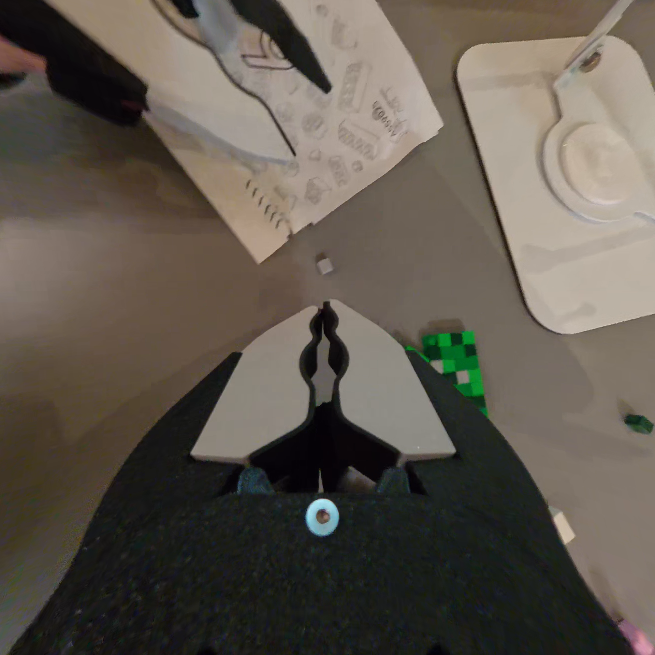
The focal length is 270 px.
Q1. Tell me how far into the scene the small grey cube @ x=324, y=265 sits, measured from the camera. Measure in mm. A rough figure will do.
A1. The small grey cube @ x=324, y=265 sits about 175 millimeters away.

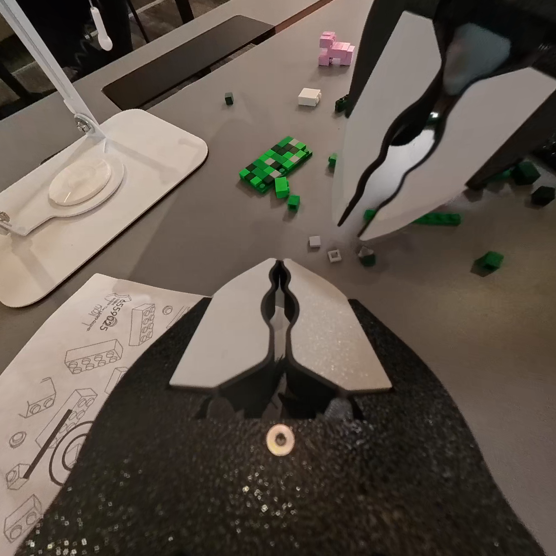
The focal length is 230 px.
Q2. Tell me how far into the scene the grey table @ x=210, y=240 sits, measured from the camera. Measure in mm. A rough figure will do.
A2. The grey table @ x=210, y=240 sits about 192 millimeters away.

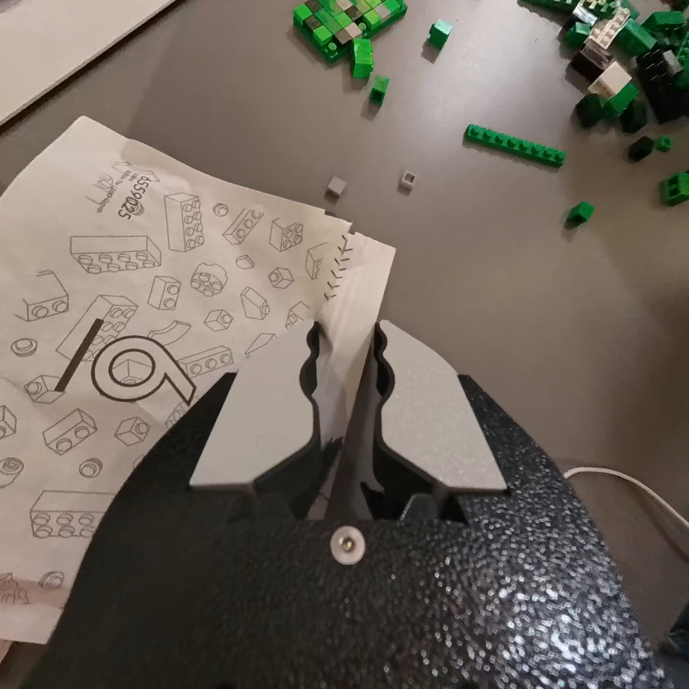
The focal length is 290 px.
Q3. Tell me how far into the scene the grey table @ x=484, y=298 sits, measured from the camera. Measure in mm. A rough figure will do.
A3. The grey table @ x=484, y=298 sits about 163 millimeters away.

